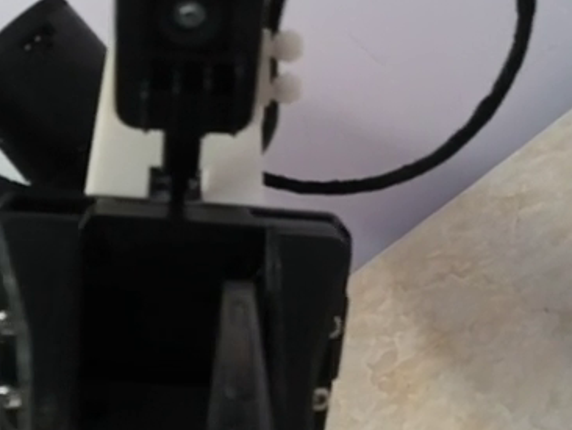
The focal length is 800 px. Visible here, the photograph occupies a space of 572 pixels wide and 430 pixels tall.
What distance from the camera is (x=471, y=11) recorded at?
0.78 m

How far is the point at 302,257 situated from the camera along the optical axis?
0.20 m

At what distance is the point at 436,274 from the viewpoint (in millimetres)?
682

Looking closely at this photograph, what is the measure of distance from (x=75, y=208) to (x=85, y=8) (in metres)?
0.56

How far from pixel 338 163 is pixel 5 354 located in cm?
62.8

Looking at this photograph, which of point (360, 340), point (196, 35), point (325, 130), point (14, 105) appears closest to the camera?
point (196, 35)

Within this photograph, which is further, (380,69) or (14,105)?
(380,69)

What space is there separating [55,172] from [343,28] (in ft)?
1.72

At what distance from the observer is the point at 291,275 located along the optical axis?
0.19 meters

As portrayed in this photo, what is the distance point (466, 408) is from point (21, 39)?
0.37 meters

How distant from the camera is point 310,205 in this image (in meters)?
0.81

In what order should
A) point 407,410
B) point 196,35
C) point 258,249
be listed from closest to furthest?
point 196,35 → point 258,249 → point 407,410

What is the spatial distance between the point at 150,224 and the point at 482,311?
436 mm

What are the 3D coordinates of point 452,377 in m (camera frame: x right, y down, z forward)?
(0.118, 0.113, 0.550)

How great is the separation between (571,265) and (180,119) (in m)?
0.44

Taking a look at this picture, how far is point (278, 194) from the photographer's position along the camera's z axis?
79.4 centimetres

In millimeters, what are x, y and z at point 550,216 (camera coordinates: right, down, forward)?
(215, 0, 636)

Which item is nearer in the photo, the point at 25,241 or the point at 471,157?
the point at 25,241

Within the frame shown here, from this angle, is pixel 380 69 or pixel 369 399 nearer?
pixel 369 399

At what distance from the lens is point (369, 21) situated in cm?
76.7

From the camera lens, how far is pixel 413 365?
1.951ft

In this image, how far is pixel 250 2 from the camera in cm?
17.9

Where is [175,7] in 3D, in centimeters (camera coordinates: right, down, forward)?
(-2.5, -4.7, 17.8)
